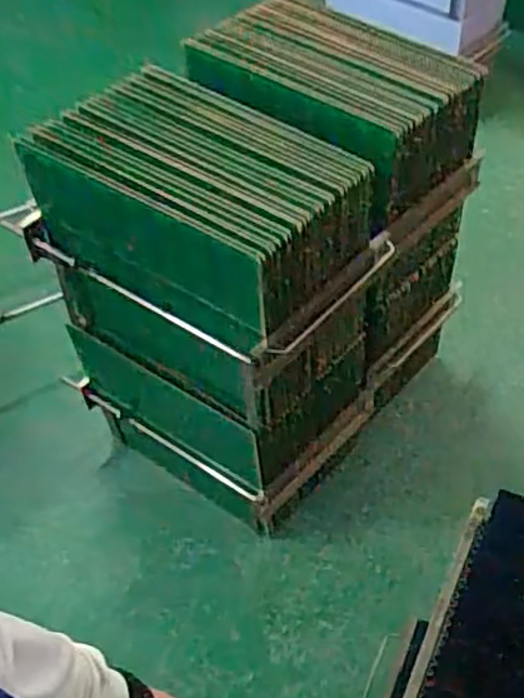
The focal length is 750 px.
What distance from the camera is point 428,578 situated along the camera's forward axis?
1735 millimetres

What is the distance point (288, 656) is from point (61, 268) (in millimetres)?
929

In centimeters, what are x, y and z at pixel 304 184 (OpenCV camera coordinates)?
(7.9, -27.5, 138.7)

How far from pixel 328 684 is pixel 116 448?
824 mm

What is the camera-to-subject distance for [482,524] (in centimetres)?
98.9

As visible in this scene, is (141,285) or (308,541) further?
(308,541)

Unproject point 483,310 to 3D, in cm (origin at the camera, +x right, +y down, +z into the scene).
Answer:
(69.1, -12.1, 235.8)

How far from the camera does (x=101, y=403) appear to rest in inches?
76.69

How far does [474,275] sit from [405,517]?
3.274 feet

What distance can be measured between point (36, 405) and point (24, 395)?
5.6cm

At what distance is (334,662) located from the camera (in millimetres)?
1570

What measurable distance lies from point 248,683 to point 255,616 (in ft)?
0.550

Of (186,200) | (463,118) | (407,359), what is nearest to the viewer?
(186,200)

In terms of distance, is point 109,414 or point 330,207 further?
point 109,414

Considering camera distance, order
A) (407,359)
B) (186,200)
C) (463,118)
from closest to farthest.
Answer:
(186,200) → (463,118) → (407,359)

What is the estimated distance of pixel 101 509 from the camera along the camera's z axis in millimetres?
1886

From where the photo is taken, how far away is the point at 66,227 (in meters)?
1.517

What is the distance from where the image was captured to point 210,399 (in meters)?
1.617

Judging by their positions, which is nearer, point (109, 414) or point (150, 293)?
point (150, 293)

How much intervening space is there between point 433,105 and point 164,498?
1075 mm

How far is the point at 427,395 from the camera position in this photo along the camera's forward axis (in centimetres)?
212.4

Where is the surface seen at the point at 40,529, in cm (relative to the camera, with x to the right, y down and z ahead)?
(-52.7, 43.6, 185.7)

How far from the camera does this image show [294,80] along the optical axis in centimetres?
173.6
